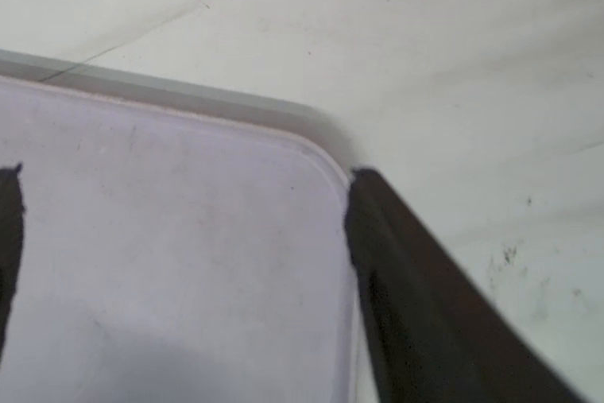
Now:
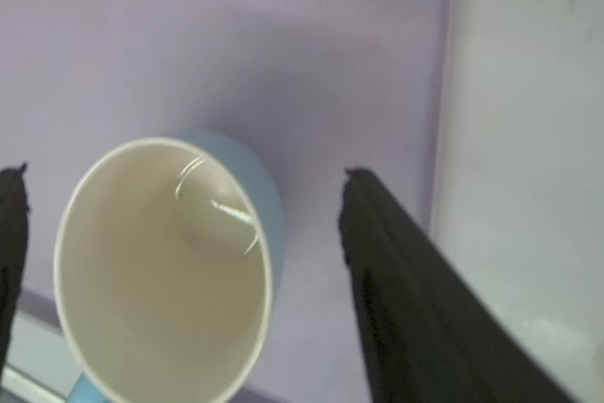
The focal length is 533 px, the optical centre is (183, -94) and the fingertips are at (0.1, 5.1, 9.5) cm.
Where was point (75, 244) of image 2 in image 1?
out of view
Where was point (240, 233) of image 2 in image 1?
out of view
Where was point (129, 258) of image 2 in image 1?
out of view
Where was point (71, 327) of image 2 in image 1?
out of view
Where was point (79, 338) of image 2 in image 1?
out of view
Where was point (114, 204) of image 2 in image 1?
out of view
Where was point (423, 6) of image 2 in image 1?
[322, 332]
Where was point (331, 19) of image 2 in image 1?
[216, 344]
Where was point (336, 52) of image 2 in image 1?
[224, 390]
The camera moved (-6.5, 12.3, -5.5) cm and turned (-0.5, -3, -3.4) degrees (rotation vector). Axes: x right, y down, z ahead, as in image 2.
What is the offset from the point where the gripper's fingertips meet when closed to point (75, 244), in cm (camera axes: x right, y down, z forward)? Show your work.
Same point in image 1: out of view, so can't triangulate
Estimated depth: about 20.7 cm
Right of the camera: about -4.2 cm
Down from the camera: about 12.2 cm
Offset = (right, down, depth) - fingertips = (-4.2, 12.2, 20.7) - (0.1, 5.1, 9.5) = (-4.3, 7.1, 11.2) cm
Between the fingers? no
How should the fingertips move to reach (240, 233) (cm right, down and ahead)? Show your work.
Same point in image 1: out of view, so can't triangulate
Estimated depth: about 27.6 cm
Right of the camera: about 3.0 cm
Down from the camera: about 15.8 cm
Offset = (right, down, depth) - fingertips = (3.0, 15.8, 27.6) - (0.1, 5.1, 9.5) = (2.9, 10.7, 18.1) cm
Between the fingers? no
